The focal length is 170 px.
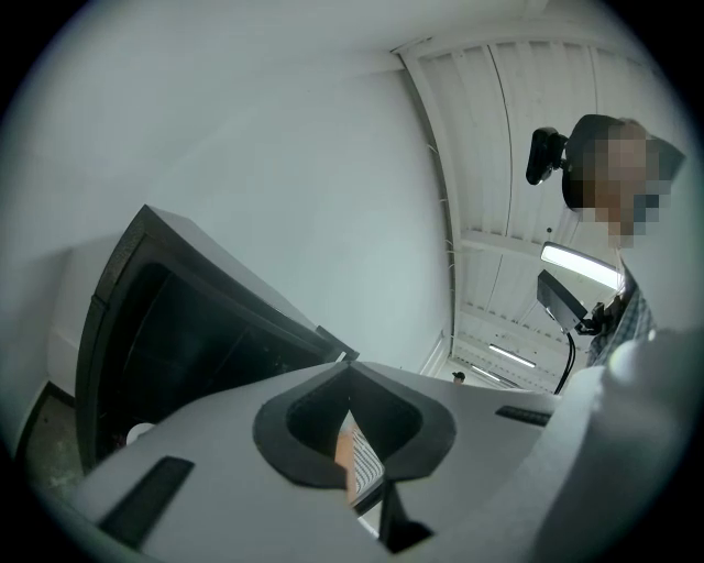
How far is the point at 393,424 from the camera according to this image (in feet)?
0.205

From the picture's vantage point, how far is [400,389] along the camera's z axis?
6.4 cm

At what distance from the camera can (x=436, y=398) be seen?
0.054m

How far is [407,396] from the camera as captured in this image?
59 millimetres
